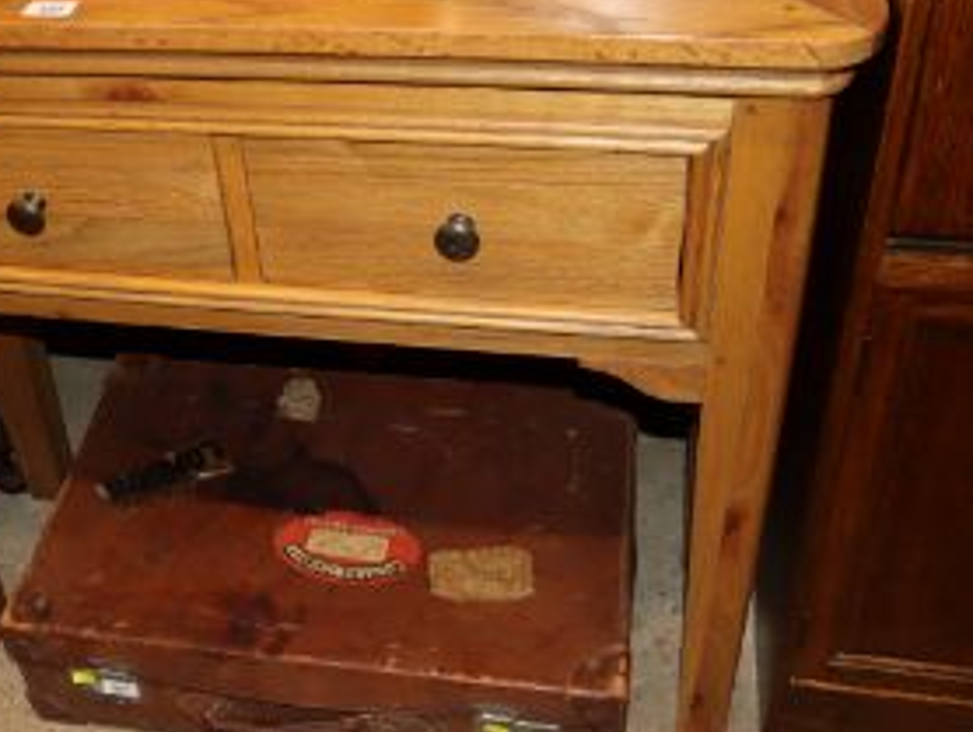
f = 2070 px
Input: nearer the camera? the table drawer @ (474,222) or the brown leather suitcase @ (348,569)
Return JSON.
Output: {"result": "table drawer"}
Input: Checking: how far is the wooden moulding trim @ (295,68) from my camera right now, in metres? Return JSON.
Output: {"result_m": 1.760}
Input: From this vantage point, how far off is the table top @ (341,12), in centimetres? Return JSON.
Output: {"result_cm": 174.2}
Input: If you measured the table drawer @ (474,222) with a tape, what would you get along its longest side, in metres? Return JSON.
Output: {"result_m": 0.381}
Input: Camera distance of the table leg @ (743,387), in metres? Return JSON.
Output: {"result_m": 1.866}
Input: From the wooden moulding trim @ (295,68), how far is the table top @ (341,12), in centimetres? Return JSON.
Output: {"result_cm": 6.2}
